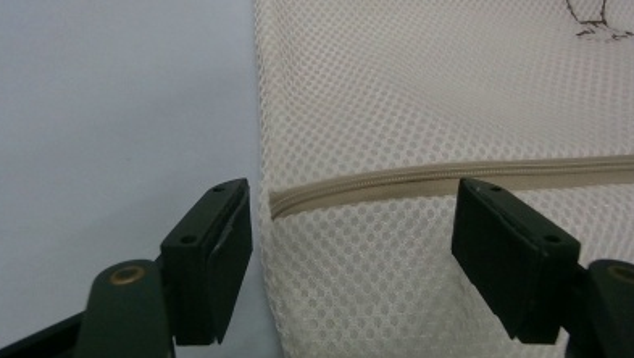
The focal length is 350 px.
Pixel [454, 66] appears at a camera distance of nineteen centimetres.
Between pixel [454, 66] and pixel [317, 57], the distance is eight centimetres.
Of pixel [633, 328] and pixel [317, 57], nearest the camera position is pixel [633, 328].
Pixel [171, 70] is at a depth of seventeen centimetres.
Looking at pixel [455, 83] and pixel [415, 262], the one further back is pixel [455, 83].
The estimated depth of pixel [320, 179] from the camera is thirteen centimetres.
